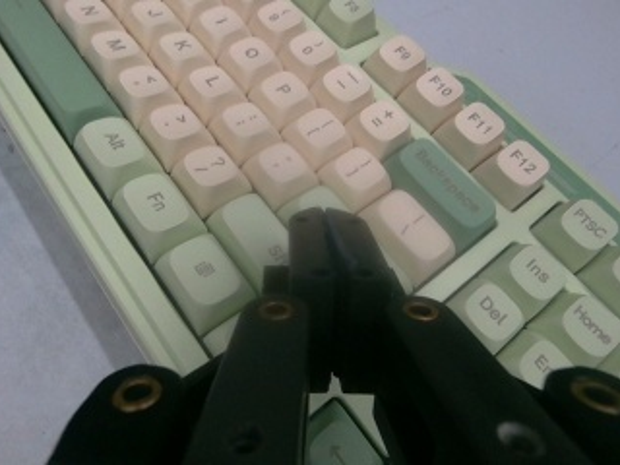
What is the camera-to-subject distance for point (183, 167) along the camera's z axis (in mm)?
117

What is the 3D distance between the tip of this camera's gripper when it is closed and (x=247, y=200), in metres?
0.026

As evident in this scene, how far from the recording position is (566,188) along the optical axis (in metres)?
0.147

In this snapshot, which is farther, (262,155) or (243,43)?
(243,43)

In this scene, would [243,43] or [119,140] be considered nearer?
[119,140]

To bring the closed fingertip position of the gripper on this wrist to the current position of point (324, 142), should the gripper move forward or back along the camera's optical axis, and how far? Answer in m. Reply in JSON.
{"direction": "forward", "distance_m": 0.019}

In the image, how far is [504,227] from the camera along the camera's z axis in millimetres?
136

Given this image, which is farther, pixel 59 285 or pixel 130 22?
pixel 130 22

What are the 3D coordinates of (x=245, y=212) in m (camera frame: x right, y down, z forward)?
(-0.018, -0.006, 0.114)

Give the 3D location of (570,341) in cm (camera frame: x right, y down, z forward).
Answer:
(6.9, 2.9, 11.5)

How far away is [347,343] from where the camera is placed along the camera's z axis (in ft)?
0.259

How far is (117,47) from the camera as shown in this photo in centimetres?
13.3

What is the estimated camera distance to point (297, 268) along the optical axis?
0.079 meters

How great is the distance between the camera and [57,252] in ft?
0.411

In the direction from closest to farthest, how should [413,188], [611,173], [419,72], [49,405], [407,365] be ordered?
[407,365], [49,405], [413,188], [419,72], [611,173]

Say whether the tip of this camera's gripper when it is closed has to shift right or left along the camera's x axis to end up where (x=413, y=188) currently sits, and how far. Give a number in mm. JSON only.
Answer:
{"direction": "right", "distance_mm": 28}

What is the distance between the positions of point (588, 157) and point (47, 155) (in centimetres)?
23.3

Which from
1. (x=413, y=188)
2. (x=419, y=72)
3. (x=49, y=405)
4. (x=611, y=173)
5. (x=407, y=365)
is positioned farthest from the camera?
(x=611, y=173)

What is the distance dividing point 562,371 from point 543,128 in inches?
7.32

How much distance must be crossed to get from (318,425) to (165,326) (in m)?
0.043

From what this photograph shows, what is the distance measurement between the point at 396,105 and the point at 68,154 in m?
0.108

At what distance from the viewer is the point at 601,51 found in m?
0.268

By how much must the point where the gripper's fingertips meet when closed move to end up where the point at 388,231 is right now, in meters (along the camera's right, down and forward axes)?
(0.019, -0.007, 0.009)

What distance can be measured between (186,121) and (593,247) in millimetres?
126

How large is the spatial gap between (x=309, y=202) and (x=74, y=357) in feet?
0.256

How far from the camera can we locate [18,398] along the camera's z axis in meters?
0.105

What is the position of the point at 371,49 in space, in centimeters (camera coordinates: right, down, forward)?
(2.3, -7.1, 16.3)
